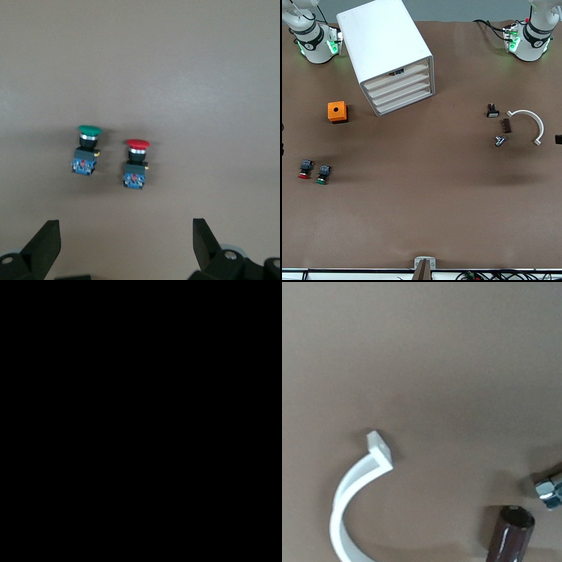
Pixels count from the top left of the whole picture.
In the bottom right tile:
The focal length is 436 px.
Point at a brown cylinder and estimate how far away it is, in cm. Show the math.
Position in the image: (507, 539)
Opposite edges: (491, 535), (526, 547)
Span in the image = sqrt((526 - 491)^2 + (547 - 535)^2) = 37 px
True span: about 3.0 cm
Depth = focal length * true span / span in the image = 436 * 3.0 / 37 = 35.4 cm
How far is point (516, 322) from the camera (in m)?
0.296
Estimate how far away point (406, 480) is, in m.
0.372
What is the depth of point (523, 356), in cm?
30.8
